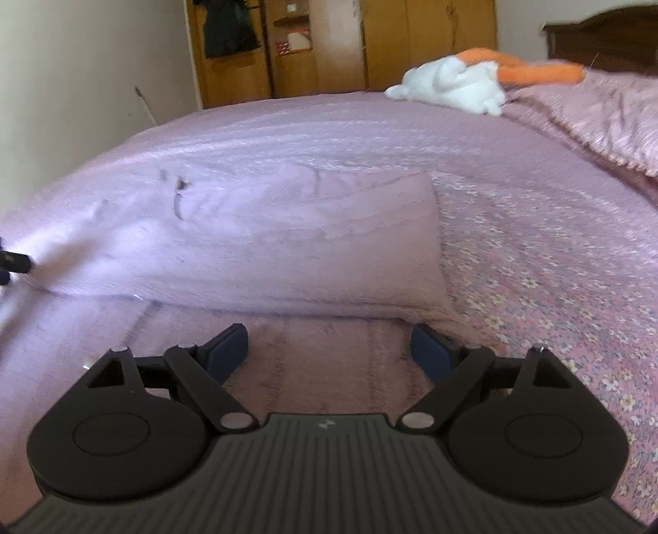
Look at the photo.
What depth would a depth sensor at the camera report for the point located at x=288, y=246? 22.6 cm
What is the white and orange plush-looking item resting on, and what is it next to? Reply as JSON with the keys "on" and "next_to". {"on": "bed", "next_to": "pink pillow"}
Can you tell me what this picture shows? A black two-fingered gripper is held over a bed with pink covers and a folded pink cloth, with a white and orange soft item near the pillow and wooden cupboards behind.
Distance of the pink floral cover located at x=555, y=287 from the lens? 16.6 cm
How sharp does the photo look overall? It looks a bit soft and hazy, with little fine detail in the background.
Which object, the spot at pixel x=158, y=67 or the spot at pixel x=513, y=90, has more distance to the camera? The spot at pixel x=158, y=67
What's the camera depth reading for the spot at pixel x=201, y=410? 5.7 cm
